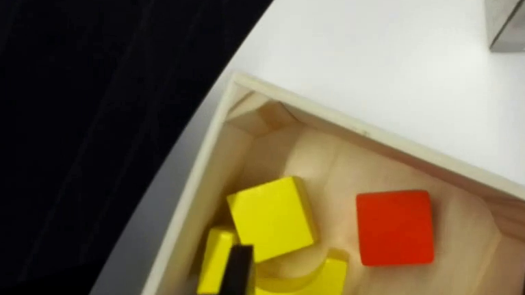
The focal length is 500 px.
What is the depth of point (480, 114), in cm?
22.3
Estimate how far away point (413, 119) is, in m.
0.226
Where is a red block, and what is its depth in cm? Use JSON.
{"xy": [396, 227], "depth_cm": 19.9}
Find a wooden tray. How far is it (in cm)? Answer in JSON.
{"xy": [362, 129], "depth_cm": 16.9}
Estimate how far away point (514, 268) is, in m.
0.198
